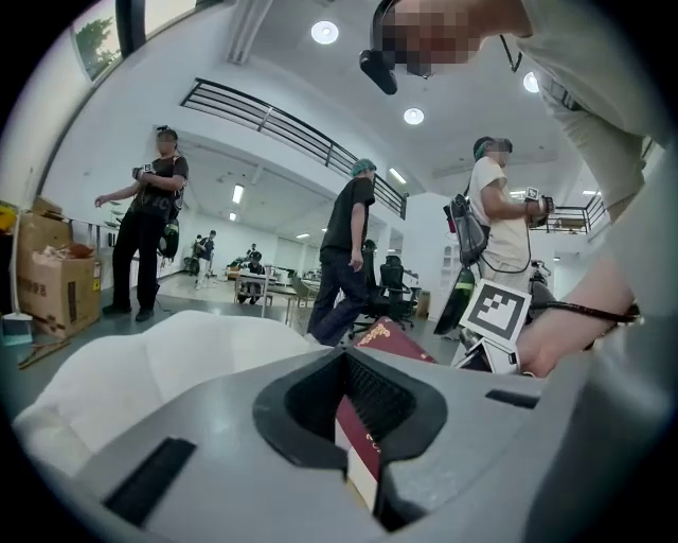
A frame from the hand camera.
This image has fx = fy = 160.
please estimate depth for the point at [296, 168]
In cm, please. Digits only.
262.6

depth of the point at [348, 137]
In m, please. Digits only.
3.659

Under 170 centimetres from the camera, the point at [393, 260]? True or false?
False

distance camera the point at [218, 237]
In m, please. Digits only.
5.476

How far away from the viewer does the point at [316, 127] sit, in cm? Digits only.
302.0

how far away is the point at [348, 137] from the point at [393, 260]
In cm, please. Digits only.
369.6

